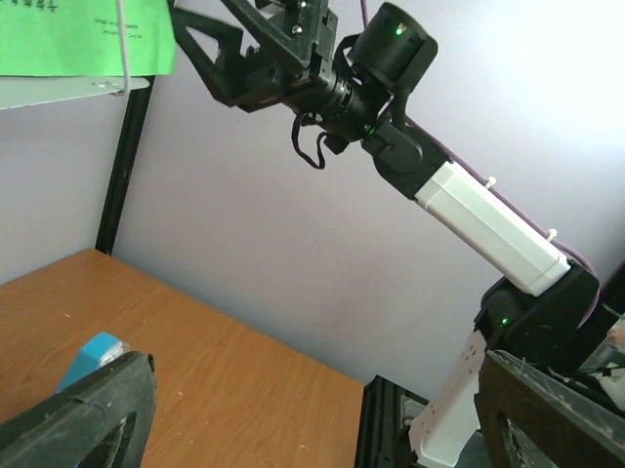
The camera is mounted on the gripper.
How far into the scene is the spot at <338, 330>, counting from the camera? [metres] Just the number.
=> 0.865
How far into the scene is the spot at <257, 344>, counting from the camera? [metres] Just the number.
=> 0.820
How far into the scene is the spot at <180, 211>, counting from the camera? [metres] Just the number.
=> 0.871
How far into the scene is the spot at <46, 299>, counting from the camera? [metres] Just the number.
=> 0.696
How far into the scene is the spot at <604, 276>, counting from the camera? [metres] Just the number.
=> 0.711
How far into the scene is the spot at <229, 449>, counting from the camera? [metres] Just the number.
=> 0.580
